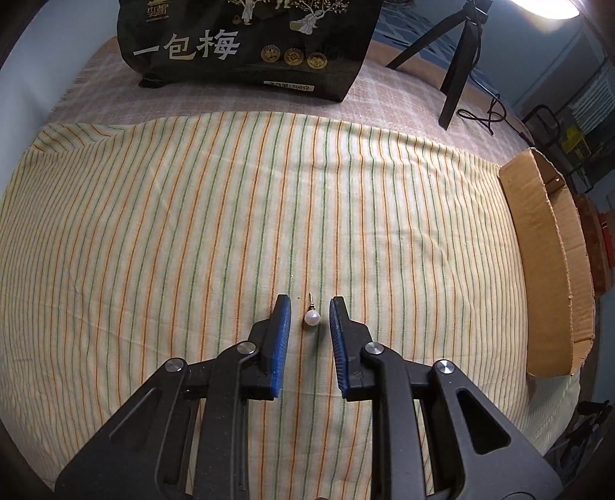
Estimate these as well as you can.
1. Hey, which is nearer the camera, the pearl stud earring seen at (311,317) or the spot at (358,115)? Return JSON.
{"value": "pearl stud earring seen at (311,317)"}
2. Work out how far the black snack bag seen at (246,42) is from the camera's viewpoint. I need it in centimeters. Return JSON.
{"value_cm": 14.1}
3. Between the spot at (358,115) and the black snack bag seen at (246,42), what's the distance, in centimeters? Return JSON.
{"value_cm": 12.4}
